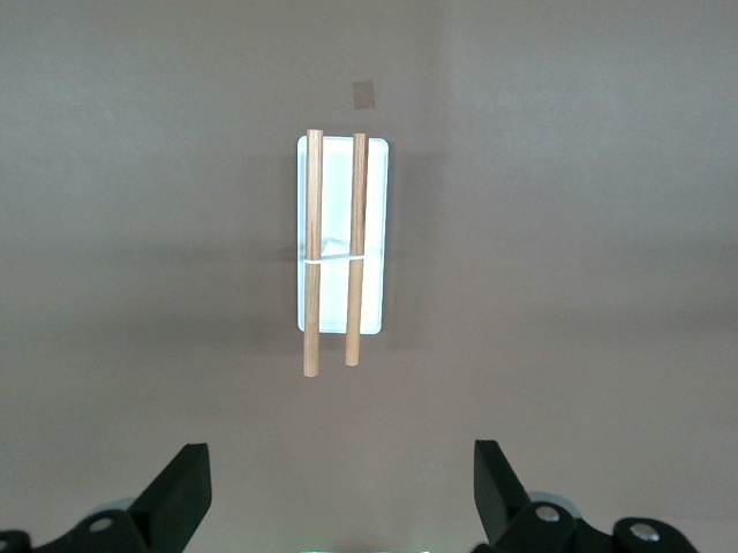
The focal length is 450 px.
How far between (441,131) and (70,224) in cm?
46.3

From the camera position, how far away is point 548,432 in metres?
0.62

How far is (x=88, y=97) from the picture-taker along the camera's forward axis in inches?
20.04

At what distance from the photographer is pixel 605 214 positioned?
1.796 ft

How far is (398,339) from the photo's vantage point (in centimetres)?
58.5

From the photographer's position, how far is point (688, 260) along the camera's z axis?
0.56 meters

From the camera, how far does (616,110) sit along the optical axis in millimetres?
518

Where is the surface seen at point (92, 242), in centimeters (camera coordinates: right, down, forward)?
(-34.7, -4.8, 54.9)

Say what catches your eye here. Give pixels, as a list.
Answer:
- rack [340, 247]

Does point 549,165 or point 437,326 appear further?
point 437,326

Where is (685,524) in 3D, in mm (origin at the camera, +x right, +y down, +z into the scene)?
(465, 362, 659)

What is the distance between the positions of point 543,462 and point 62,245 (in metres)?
0.70

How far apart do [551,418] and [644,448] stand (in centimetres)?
14.5

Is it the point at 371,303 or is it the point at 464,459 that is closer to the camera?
the point at 371,303

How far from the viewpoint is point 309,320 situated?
438mm

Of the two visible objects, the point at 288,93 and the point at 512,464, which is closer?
the point at 288,93

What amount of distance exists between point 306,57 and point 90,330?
437mm

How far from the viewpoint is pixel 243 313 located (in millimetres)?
574
